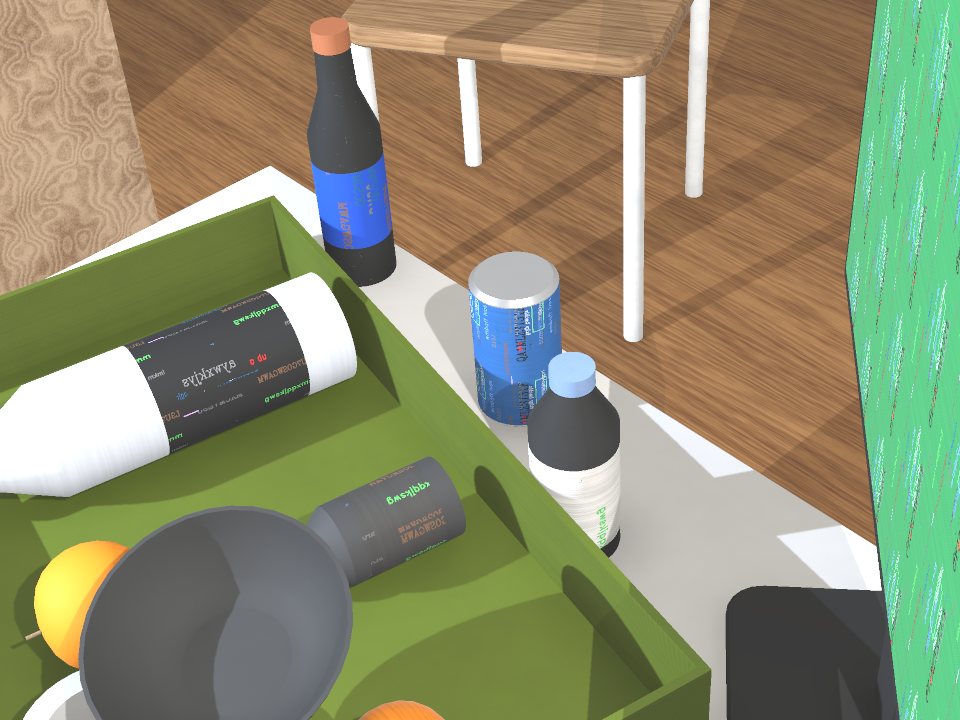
<question>Looking at the can, how wide is it?
A. 12.6 cm
B. 6.4 cm</question>
<answer>B.</answer>
<question>Give me the longest visible dimension of the can.
A. 13.3 cm
B. 6.4 cm</question>
<answer>A.</answer>
<question>The bowl and the can: which of them is farther from the lens?
A. the bowl
B. the can</question>
<answer>B.</answer>
